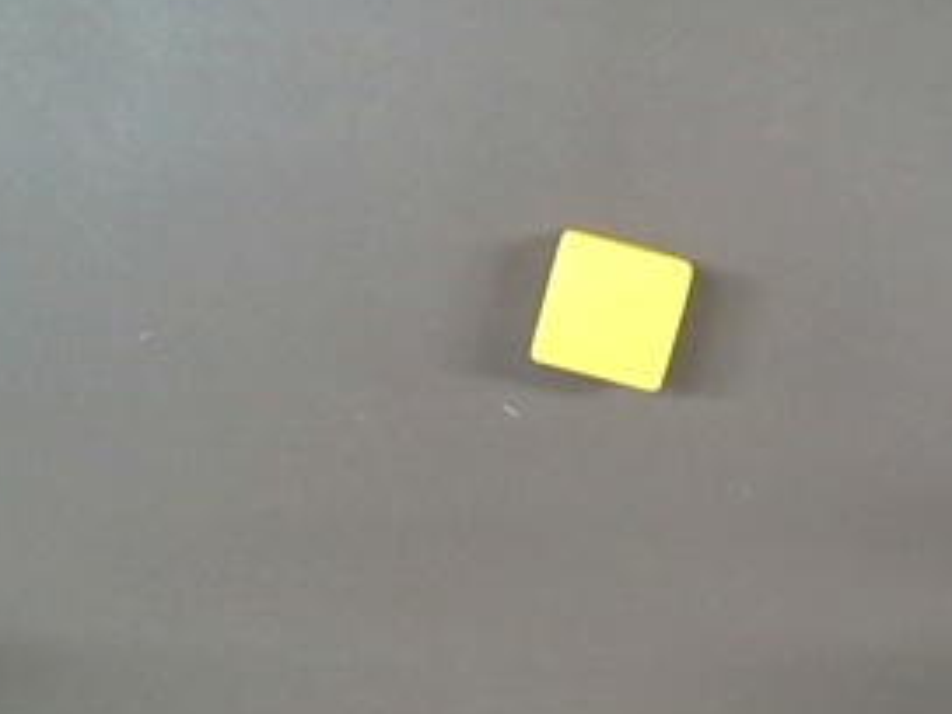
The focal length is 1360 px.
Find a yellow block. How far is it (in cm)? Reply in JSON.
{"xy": [610, 313], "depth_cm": 49.7}
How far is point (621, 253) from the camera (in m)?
0.492
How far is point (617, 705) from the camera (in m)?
0.571
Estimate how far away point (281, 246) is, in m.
0.540
